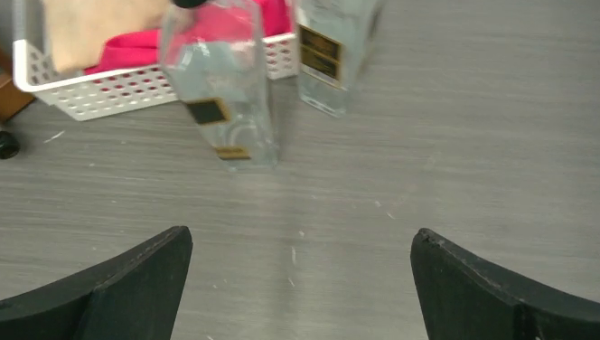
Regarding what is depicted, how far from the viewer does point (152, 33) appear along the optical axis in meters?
0.382

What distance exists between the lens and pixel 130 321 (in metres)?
0.099

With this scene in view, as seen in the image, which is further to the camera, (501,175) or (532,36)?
(532,36)

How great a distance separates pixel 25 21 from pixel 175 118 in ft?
0.576

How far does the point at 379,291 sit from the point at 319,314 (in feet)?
0.213

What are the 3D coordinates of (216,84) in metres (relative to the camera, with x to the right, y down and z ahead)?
(-0.056, -0.057, 0.268)

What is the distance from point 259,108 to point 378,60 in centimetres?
22.9

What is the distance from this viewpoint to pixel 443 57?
481 millimetres

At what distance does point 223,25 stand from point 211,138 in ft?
0.395

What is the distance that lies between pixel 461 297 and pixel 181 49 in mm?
220

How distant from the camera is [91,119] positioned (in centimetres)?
46.3

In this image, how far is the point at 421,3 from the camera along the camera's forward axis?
0.511 metres

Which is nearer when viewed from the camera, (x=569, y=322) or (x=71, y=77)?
(x=569, y=322)

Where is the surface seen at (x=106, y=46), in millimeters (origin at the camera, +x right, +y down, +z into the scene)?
(-182, -116, 373)

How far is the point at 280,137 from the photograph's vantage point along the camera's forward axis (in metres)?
0.448

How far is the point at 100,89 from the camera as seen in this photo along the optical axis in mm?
408

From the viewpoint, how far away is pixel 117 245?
1.347 feet

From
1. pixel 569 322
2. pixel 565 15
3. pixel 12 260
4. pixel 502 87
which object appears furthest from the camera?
pixel 565 15

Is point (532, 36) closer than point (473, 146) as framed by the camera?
No

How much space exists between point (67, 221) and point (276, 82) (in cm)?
28.0

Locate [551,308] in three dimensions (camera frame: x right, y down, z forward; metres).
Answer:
(0.047, 0.026, 0.070)

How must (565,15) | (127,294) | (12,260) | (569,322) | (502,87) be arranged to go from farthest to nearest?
(565,15) > (502,87) > (12,260) > (127,294) > (569,322)

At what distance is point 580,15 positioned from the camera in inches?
19.65
